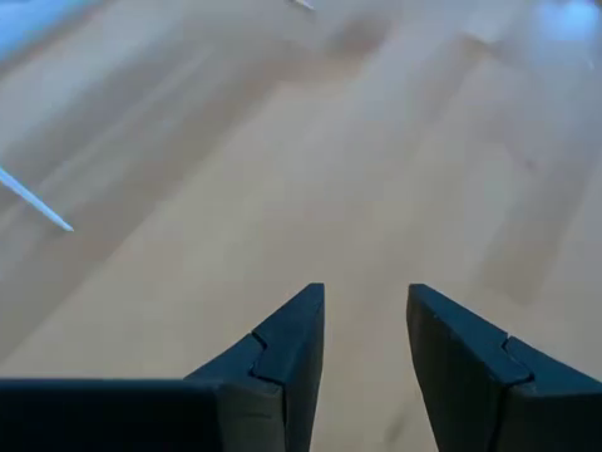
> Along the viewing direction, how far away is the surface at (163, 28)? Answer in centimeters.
Close to 42.5 cm.
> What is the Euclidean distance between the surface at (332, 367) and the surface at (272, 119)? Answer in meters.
That's roughly 0.220 m.
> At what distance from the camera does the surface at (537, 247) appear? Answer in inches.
It's roughly 12.3 in from the lens.
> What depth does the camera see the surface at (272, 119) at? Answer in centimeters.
The camera is 37.2 cm from the surface at (272, 119).
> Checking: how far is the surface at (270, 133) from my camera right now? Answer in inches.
It's 14.4 in away.
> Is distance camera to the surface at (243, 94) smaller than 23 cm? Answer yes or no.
no
